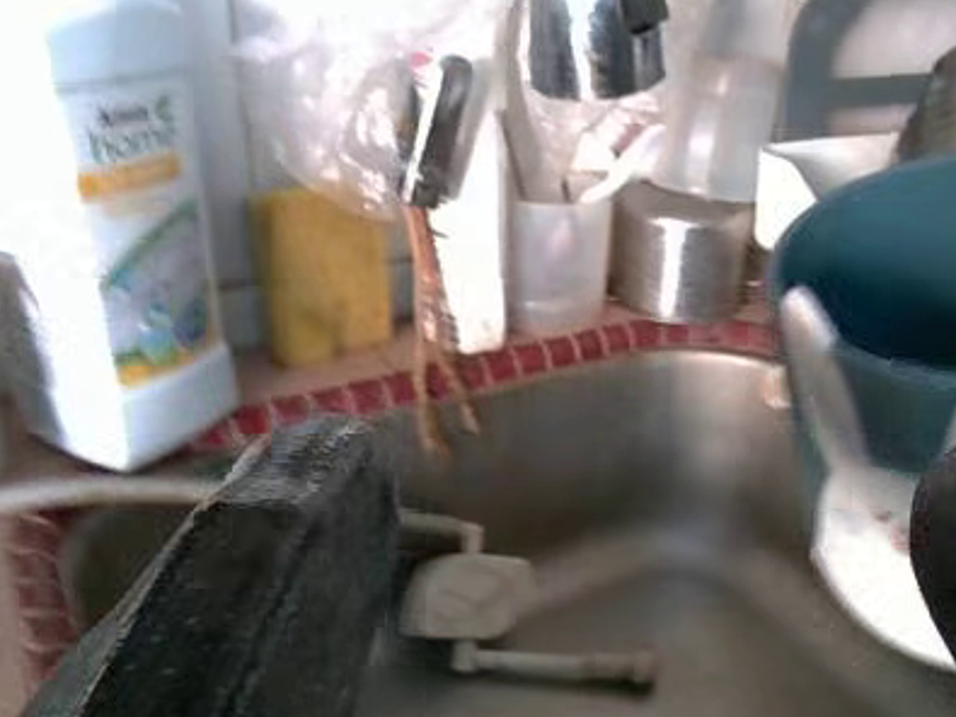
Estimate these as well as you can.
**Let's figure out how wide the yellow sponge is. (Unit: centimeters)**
6.5cm.

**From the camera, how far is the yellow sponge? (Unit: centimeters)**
50.6cm.

